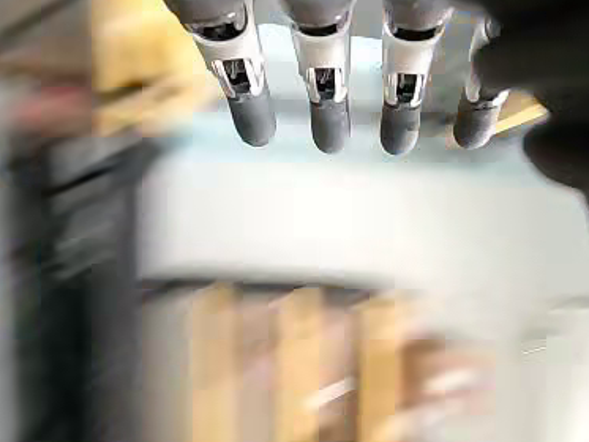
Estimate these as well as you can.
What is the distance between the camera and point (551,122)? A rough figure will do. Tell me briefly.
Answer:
Somewhere near 6cm.
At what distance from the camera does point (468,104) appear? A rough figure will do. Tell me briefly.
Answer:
It's roughly 14cm from the lens.
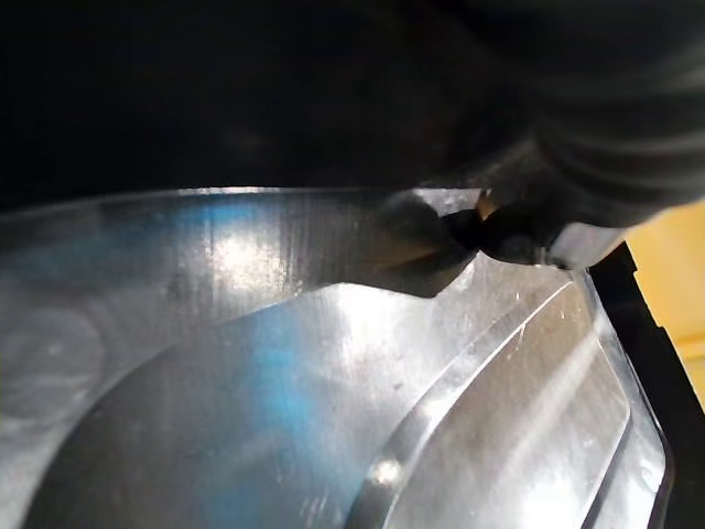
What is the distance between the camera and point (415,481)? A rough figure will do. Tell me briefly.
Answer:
Somewhere near 9cm.
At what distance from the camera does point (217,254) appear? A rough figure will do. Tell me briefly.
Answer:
It's roughly 7cm from the lens.
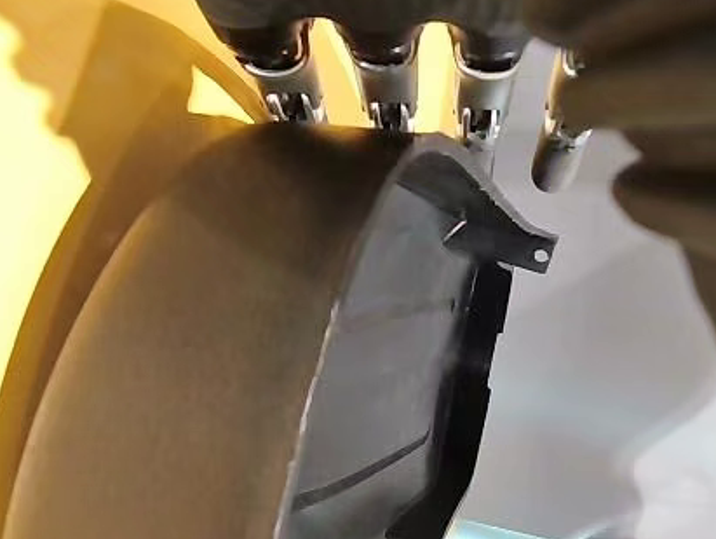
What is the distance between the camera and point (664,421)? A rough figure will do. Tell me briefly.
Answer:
Somewhere near 64cm.
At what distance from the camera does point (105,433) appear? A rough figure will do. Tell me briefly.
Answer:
It's roughly 8cm from the lens.
